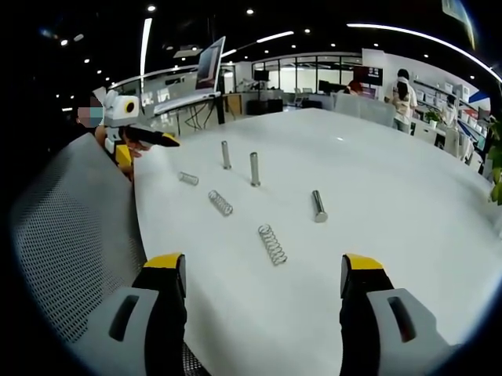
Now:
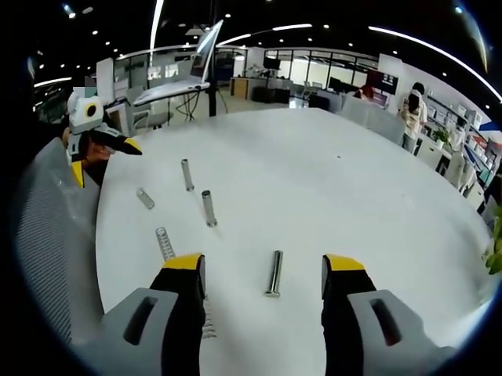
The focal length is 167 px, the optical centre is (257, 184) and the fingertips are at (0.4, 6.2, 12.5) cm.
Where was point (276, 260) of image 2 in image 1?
[316, 195]
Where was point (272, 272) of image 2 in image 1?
[316, 202]
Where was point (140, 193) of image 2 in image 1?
[181, 176]
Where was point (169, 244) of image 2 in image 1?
[224, 201]
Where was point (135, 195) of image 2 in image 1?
[176, 178]
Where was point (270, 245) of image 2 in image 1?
[307, 191]
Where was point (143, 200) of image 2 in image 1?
[186, 180]
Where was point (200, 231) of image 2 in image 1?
[247, 191]
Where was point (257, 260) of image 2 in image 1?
[301, 200]
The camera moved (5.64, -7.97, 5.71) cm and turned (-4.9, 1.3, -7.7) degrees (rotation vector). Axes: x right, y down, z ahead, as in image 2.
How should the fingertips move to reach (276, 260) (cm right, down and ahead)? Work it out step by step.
In image 1: (316, 195)
Lens distortion: small
Without the rotation = (316, 195) rotated by (4.9, -1.3, 7.7) degrees = (311, 188)
Disparity in y = 188 - 260 = -72 px
Pixels from centre = 188 - 184 = 4 px
Depth = (focal length * move down - pixels from centre * move ahead) / disparity = (167 * (-7.97) - 4 * 5.71) / (-72) = (-1330.99 - 22.84) / (-72) = -1353.83 / (-72) = 18.8 cm
Right of the camera ≈ 2.3 cm
Down from the camera ≈ 9.3 cm
From the fingertips = (right, down, depth) - fingertips = (2.3, 9.3, 18.8) - (0.4, 6.2, 12.5) = (1.9, 3.1, 6.3) cm
Between the fingers? no
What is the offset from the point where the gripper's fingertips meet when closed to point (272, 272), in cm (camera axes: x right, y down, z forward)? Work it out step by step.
In image 1: (316, 202)
Lens distortion: too large to triangulate
Depth by eye ≈ 17.3 cm
Right of the camera ≈ 1.7 cm
Down from the camera ≈ 10.2 cm
From the fingertips = (right, down, depth) - fingertips = (1.7, 10.2, 17.3) - (0.4, 6.2, 12.5) = (1.3, 4.0, 4.8) cm
Between the fingers? no
